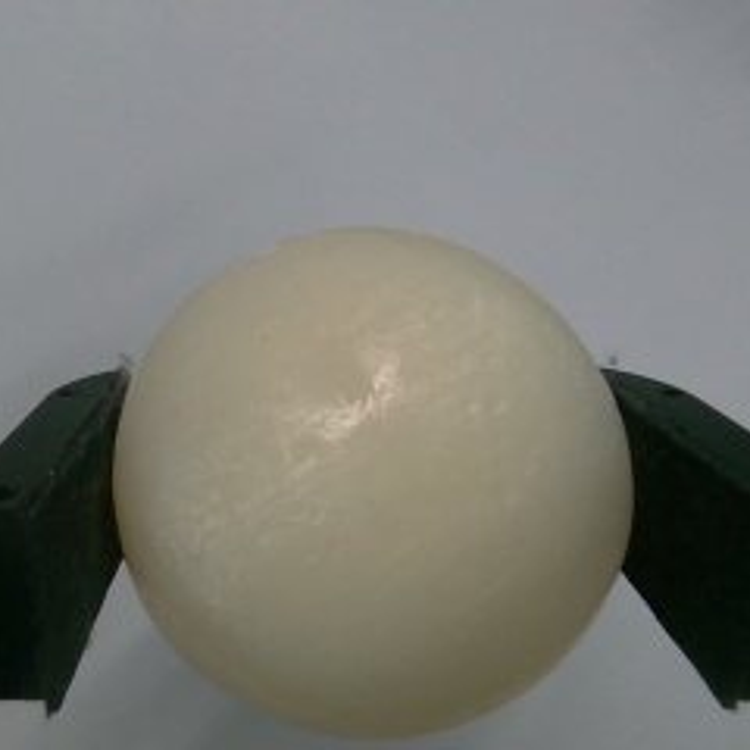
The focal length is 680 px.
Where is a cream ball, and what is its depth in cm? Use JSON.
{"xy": [373, 476], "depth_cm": 7.2}
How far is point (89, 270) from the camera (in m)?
0.203
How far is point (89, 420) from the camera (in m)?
0.084
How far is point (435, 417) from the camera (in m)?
0.074
